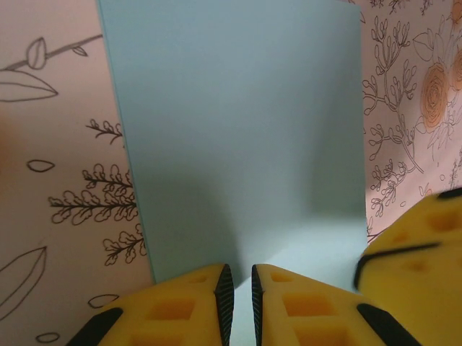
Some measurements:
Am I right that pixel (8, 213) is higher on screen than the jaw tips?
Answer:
Yes.
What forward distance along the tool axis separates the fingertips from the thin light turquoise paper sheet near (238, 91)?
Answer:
Looks like 1.8 centimeters.
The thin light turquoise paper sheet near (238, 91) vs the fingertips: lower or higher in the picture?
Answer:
In the picture, the thin light turquoise paper sheet near (238, 91) appears higher than the fingertips.
